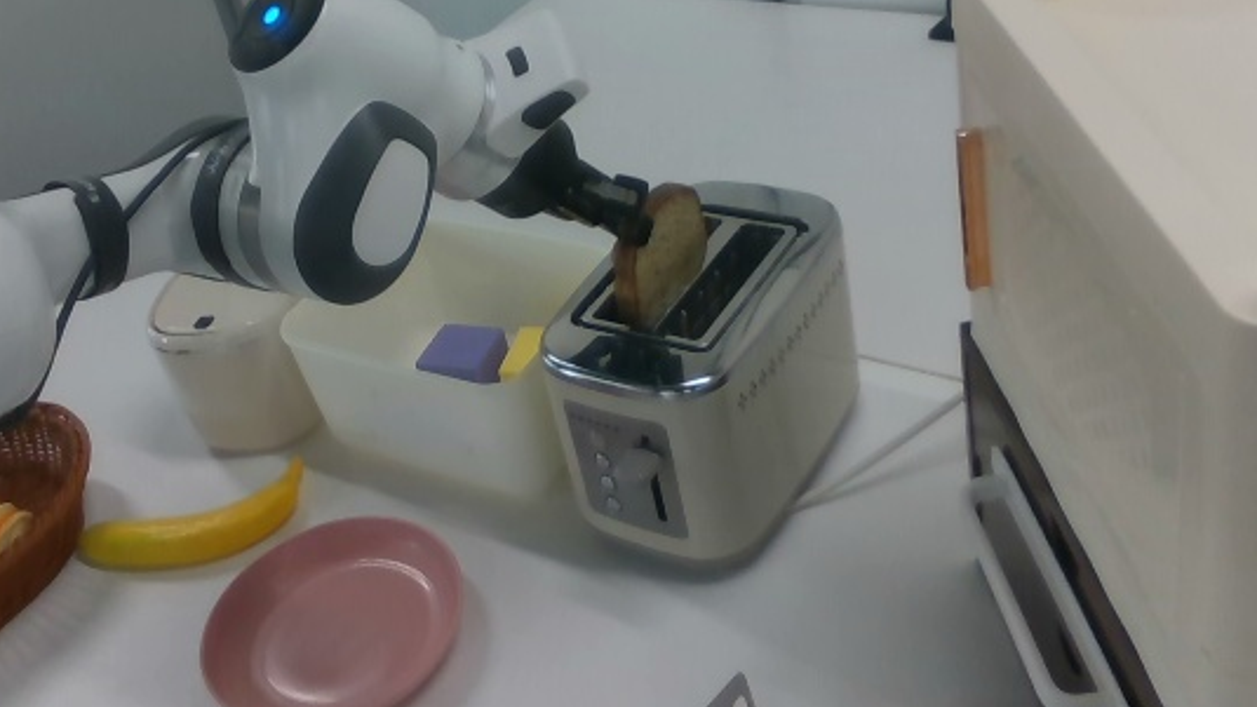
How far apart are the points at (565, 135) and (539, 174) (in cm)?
3.7
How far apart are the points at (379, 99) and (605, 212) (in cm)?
24.2
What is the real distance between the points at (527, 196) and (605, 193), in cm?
5.7
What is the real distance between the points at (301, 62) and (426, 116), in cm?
8.8
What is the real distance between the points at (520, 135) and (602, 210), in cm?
13.7
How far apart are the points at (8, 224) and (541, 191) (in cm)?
35.7
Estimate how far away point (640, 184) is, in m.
0.92
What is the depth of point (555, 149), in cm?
89.6
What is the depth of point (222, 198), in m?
0.80
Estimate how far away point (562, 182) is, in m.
0.91
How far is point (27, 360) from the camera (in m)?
0.63
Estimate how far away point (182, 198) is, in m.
0.82
